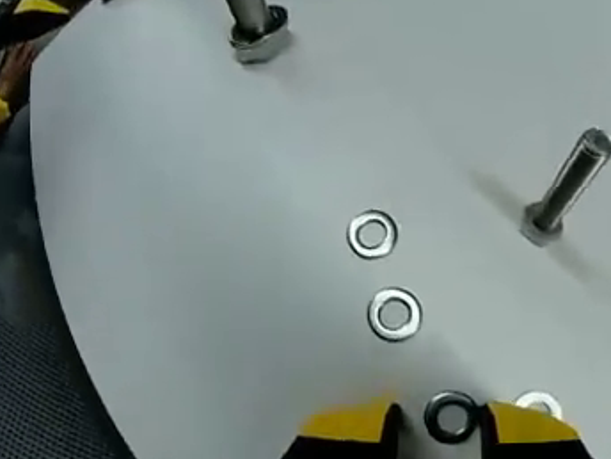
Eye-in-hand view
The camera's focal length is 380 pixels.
which one is more distant the dark washer at (x=450, y=417) or the thicker stud at (x=247, y=0)
[A] the dark washer
[B] the thicker stud
B
The slim threaded stud at (x=567, y=184) vs the surface at (x=588, y=276), which is nearer the lens?
[A] the surface at (x=588, y=276)
[B] the slim threaded stud at (x=567, y=184)
B
Relative to the surface at (x=327, y=326), how far back does the surface at (x=100, y=262) sit?
[A] 3.0 cm
[B] 1.8 cm
[C] 5.1 cm
C
